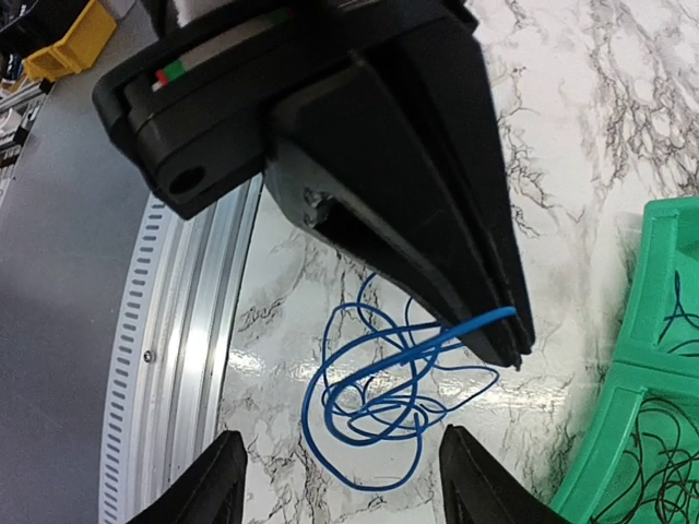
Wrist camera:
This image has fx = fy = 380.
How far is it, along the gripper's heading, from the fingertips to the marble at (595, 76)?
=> 10.3in
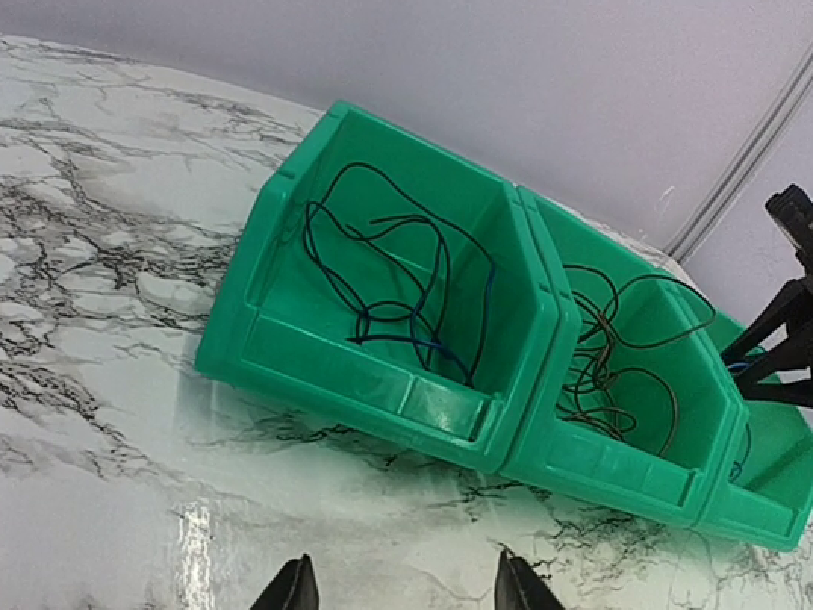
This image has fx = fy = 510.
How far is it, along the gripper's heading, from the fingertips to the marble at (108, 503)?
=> 1.5in
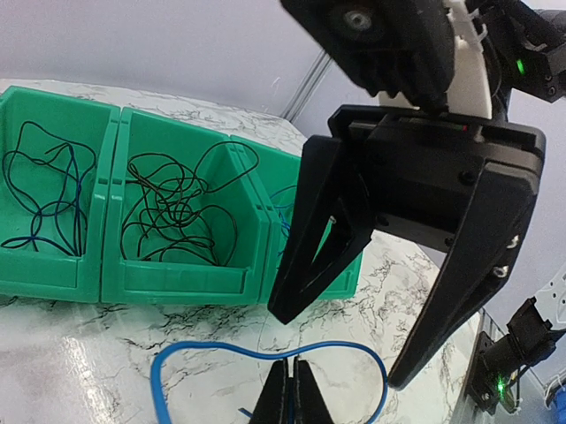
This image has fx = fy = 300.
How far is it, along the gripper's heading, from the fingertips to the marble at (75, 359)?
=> 1.2in
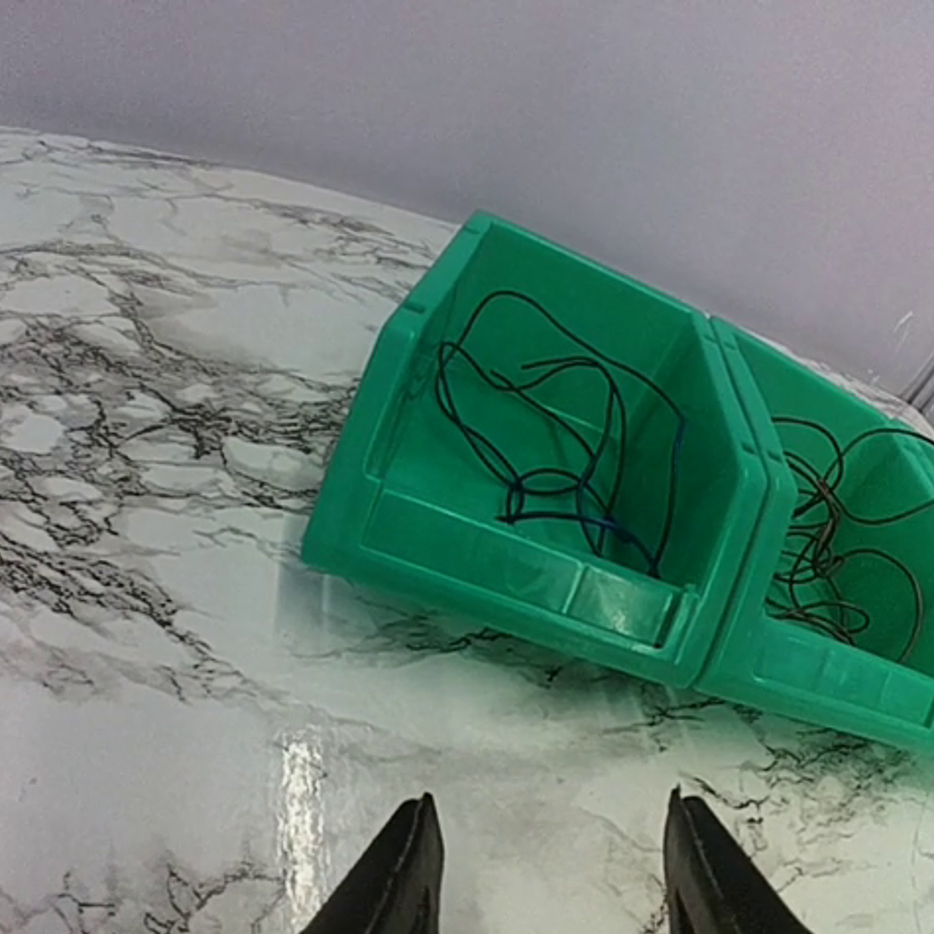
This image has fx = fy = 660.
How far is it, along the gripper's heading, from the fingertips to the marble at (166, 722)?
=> 1.6in
